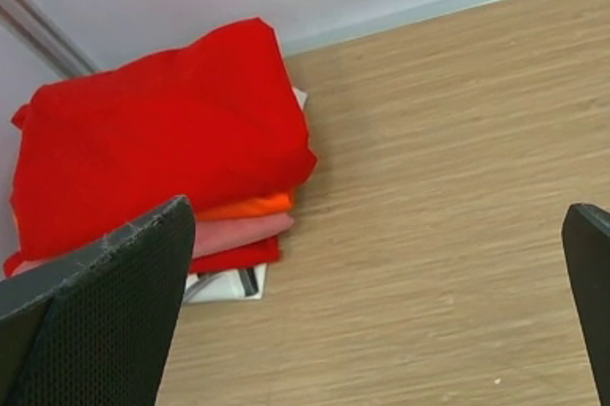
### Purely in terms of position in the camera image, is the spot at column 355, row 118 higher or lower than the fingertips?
Higher.

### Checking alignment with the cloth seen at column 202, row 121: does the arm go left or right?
Left.

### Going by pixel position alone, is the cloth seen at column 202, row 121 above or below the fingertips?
Above.

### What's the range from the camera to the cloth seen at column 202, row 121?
500 millimeters.

